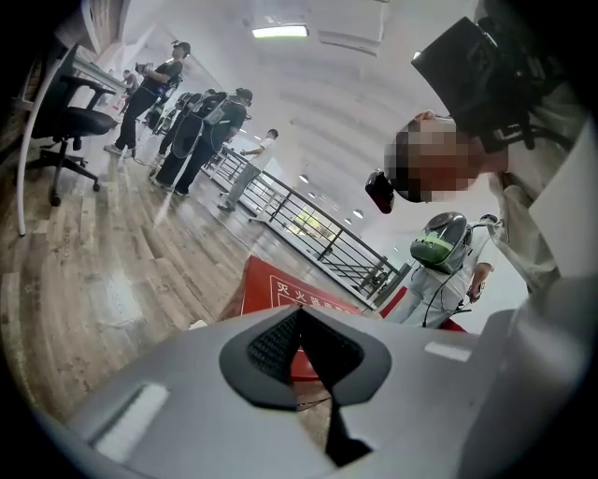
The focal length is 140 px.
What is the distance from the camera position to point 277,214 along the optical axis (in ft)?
11.211

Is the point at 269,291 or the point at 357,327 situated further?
the point at 269,291

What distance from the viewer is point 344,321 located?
0.076m

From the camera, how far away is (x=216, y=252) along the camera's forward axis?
110.8 cm

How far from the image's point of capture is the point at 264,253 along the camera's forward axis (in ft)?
6.005

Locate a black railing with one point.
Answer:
(308, 229)

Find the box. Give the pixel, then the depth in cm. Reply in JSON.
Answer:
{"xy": [281, 293], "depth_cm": 21.5}

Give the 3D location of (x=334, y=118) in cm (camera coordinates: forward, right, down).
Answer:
(322.1, 100.7, -334.6)

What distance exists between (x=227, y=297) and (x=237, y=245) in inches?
31.25

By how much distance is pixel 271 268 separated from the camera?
0.256m

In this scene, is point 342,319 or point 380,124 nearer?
point 342,319

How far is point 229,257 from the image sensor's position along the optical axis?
1.180m

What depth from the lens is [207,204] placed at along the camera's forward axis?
185.6 centimetres

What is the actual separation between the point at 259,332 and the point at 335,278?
3.145m

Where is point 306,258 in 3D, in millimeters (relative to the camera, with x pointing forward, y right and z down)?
(3062, 170, 472)

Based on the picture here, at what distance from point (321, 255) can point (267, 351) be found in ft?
10.610

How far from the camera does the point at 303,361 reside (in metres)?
0.127

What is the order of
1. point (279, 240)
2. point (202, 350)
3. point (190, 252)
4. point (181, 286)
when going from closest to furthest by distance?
1. point (202, 350)
2. point (181, 286)
3. point (190, 252)
4. point (279, 240)

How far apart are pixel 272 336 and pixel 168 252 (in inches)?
40.78
